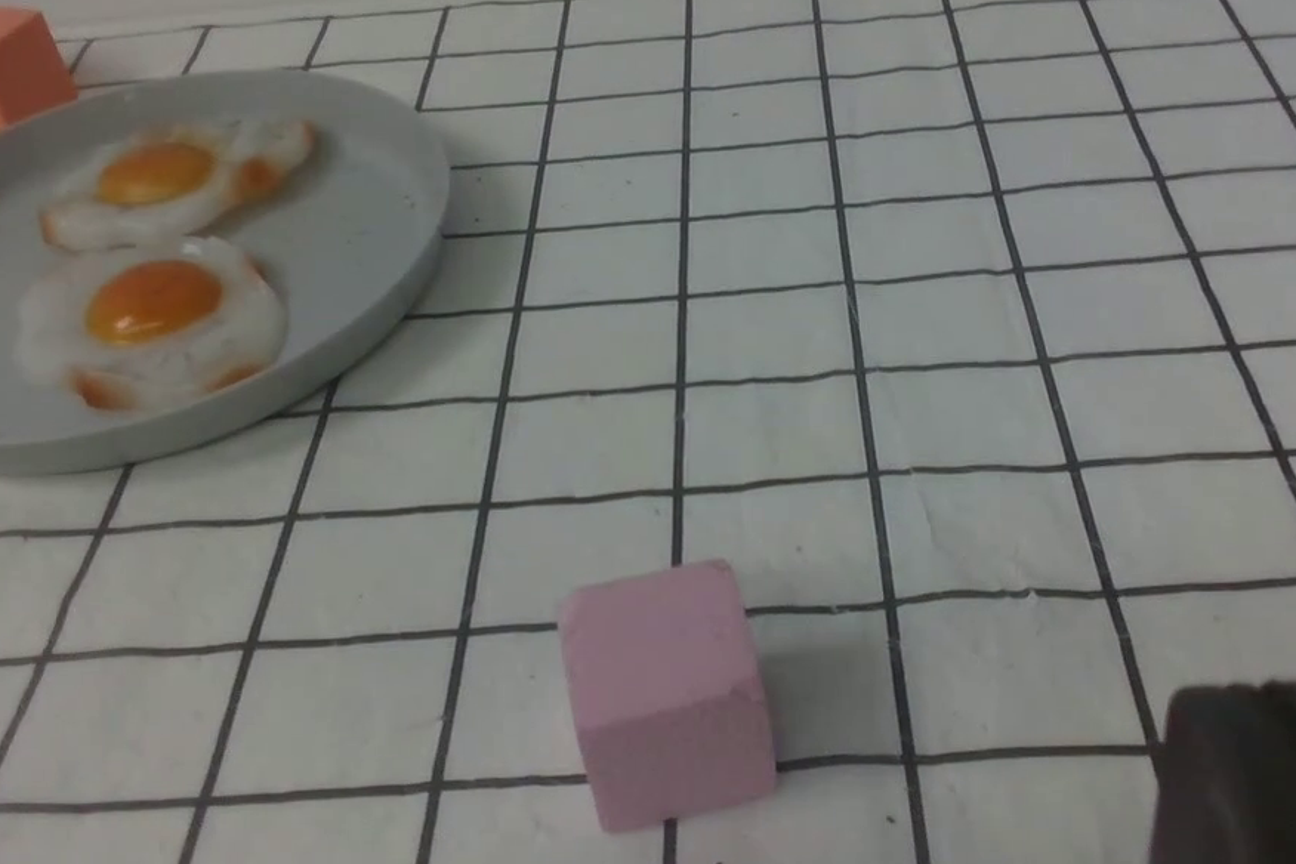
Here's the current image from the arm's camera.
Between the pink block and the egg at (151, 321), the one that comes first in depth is the pink block.
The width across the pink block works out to 3.4 cm.
